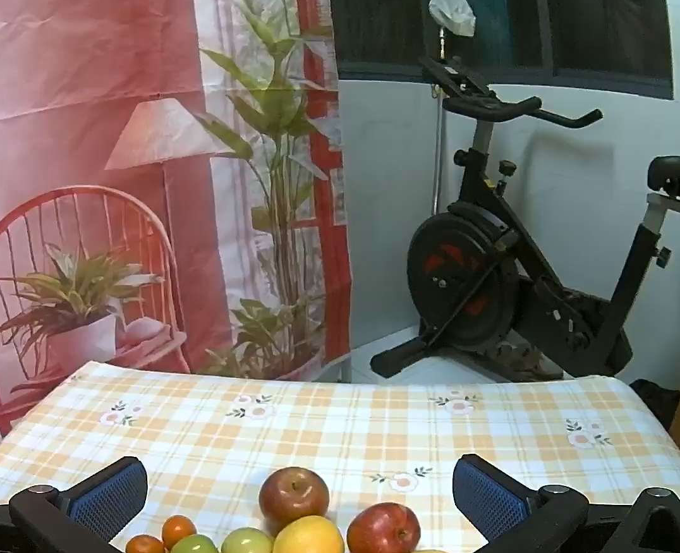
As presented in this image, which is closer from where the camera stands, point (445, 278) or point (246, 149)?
point (246, 149)

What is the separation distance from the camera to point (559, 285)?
46.59 inches

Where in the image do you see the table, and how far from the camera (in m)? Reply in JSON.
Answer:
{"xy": [385, 413], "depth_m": 0.593}

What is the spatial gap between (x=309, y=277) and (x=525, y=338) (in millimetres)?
733

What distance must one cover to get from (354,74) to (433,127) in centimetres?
37.4

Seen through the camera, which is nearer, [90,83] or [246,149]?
[90,83]

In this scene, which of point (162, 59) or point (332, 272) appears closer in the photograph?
point (162, 59)

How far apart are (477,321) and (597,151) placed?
69.8 cm

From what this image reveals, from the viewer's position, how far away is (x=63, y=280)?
0.721 meters

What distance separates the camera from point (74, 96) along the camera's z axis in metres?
0.668

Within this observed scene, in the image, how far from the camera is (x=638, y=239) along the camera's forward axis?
3.298 ft

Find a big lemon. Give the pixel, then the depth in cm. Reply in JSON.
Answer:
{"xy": [307, 547], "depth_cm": 33.8}

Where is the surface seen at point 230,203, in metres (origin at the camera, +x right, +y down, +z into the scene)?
(-0.226, -0.156, 0.966)

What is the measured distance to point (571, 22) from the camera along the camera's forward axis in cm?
134.7

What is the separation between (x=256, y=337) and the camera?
42.60 inches

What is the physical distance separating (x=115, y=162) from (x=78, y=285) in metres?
0.229

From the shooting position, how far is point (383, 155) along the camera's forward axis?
5.466 ft

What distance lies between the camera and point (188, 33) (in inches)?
31.60

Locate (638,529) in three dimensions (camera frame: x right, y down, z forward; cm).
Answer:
(5.4, 4.1, 6.2)
